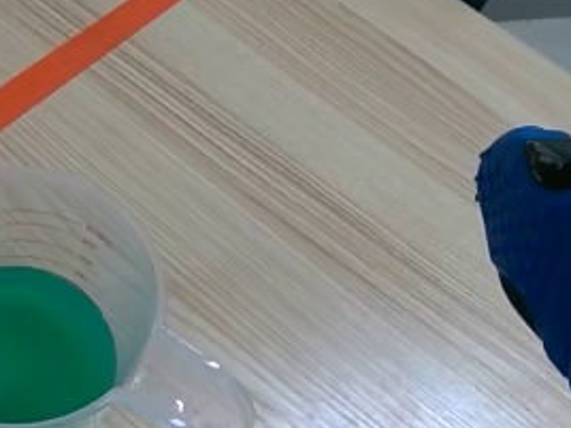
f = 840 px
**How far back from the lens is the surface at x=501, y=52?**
0.544 m

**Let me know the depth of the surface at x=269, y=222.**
0.416 m

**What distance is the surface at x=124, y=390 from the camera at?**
0.268 m

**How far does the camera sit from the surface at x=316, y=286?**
0.405 m

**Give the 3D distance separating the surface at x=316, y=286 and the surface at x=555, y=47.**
1.563 m

